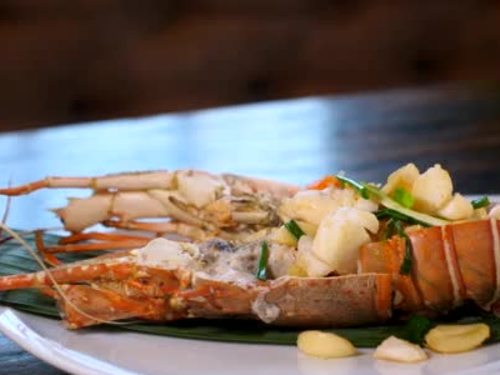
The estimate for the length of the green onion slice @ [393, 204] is 54 mm.
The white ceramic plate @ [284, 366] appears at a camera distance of 592 mm.
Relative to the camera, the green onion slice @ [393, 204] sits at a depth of 656 mm.
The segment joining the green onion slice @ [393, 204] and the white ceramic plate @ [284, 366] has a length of 103 mm.
